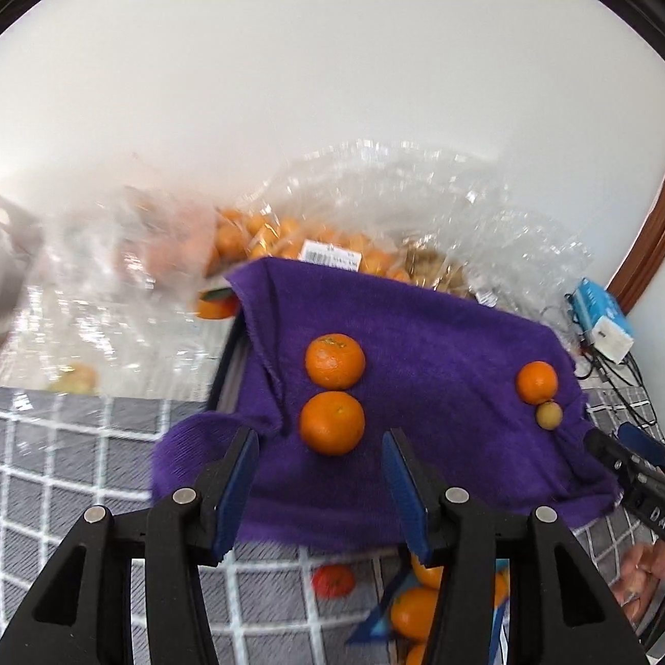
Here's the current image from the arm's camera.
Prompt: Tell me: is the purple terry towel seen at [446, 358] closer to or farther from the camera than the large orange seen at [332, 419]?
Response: farther

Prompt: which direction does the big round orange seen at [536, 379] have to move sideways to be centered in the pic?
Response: left

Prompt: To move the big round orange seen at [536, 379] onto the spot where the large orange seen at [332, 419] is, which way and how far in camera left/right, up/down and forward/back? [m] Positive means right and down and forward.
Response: [-0.186, 0.015, -0.053]

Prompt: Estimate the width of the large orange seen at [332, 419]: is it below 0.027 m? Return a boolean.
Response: false

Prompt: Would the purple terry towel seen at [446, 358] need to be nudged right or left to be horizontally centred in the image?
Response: left

